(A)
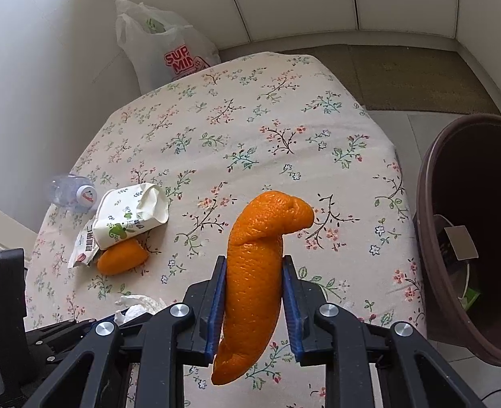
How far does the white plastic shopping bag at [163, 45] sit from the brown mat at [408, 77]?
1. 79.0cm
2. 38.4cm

1.

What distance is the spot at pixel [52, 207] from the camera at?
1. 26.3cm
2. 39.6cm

2.

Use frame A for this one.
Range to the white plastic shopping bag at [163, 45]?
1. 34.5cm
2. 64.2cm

2.

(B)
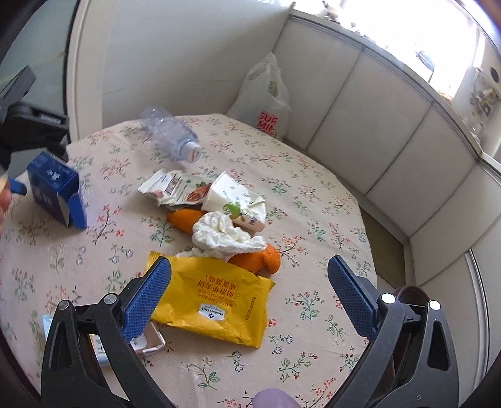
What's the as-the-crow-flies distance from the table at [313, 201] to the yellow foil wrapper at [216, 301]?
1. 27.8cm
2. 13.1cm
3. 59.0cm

1.

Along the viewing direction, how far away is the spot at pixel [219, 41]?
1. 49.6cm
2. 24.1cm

1.

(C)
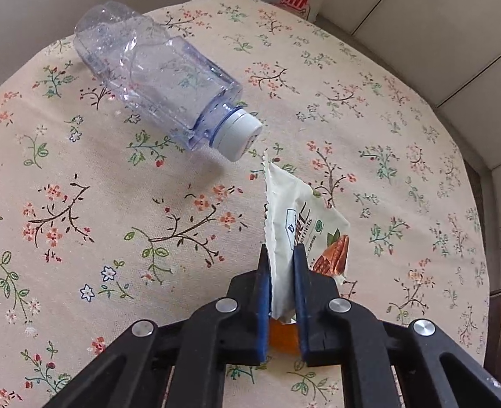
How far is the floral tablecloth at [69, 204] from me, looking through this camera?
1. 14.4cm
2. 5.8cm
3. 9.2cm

1.

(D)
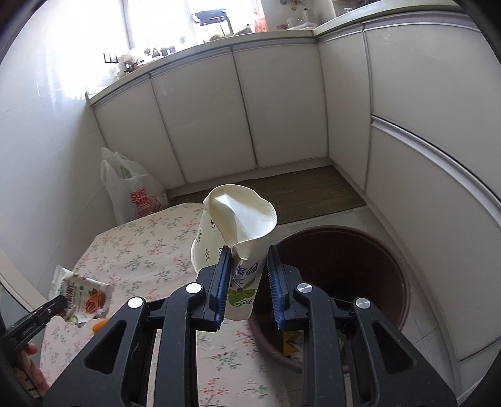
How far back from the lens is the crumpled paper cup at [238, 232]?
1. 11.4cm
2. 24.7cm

1.

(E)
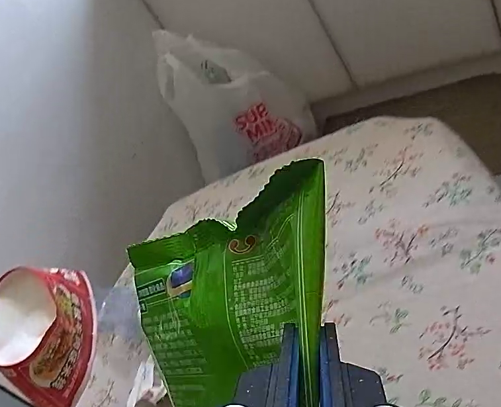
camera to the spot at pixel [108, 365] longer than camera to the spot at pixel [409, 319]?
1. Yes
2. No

1.

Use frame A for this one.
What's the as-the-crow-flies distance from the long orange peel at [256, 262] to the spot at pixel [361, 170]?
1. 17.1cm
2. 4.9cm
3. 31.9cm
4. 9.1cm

1.

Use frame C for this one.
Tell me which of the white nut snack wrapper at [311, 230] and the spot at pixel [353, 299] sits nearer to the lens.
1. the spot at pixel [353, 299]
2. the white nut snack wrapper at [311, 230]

2.

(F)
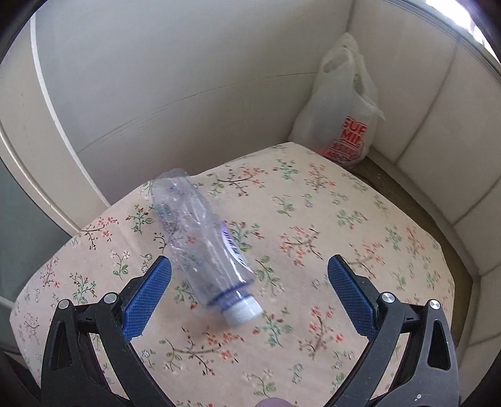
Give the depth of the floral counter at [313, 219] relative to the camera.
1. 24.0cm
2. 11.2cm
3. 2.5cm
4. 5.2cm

1.

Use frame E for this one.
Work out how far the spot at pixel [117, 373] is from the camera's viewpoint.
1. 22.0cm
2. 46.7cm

2.

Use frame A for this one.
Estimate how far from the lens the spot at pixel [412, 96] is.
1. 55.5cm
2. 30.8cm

1.

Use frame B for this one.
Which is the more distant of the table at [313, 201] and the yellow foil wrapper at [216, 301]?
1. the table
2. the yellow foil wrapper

1.

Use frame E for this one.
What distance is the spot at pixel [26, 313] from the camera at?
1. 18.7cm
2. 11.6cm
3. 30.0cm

3.

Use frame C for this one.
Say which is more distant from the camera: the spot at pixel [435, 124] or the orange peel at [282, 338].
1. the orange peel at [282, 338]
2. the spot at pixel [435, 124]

2.

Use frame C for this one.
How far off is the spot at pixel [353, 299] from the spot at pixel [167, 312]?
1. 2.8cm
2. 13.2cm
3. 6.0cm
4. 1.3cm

2.

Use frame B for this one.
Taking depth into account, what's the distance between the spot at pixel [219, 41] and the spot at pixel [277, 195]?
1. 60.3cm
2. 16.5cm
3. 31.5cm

1.

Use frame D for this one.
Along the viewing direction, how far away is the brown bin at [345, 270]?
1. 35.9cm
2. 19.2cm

1.

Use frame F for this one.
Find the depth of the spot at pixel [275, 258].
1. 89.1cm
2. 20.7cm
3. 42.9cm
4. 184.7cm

2.

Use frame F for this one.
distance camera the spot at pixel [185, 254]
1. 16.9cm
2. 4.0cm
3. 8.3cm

1.

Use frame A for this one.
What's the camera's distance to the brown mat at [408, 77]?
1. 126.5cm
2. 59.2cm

2.

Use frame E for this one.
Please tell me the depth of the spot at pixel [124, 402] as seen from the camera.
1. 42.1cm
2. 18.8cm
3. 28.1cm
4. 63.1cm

1.

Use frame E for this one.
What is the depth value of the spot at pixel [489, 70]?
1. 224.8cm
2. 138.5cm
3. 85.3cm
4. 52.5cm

3.

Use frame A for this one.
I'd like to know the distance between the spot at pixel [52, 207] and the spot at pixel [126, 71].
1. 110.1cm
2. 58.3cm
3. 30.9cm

2.

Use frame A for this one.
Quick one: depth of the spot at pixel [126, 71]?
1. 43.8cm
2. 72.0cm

2.

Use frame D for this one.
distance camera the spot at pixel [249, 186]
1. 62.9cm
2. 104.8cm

2.

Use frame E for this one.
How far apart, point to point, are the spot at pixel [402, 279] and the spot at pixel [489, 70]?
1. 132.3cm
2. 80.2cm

2.

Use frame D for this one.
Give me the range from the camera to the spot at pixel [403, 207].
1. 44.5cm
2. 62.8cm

1.

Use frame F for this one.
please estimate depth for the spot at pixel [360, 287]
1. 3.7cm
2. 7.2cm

2.

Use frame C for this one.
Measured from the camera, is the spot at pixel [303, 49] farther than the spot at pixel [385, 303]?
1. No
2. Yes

2.

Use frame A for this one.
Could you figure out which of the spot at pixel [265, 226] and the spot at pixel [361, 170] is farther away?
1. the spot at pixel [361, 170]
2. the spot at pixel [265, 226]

1.

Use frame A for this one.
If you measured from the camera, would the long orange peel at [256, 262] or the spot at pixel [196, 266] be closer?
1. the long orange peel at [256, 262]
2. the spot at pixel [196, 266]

1.

